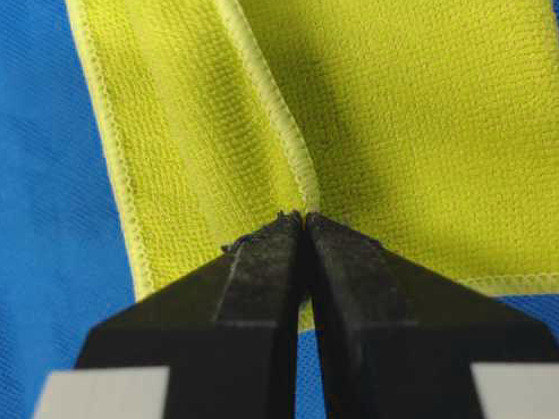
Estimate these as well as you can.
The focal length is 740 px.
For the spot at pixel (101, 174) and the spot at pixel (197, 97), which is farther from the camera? spot at pixel (101, 174)
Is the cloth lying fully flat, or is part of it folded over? Partly folded over
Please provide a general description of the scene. A textured yellow cloth with stitched edges lies on a blue surface, with part of it folded over. A black gripper extends from the bottom of the view, with its tips meeting at the folded edge of the cloth.
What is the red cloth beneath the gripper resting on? The cloth beneath the gripper is yellow rather than red, and it rests on a blue surface.
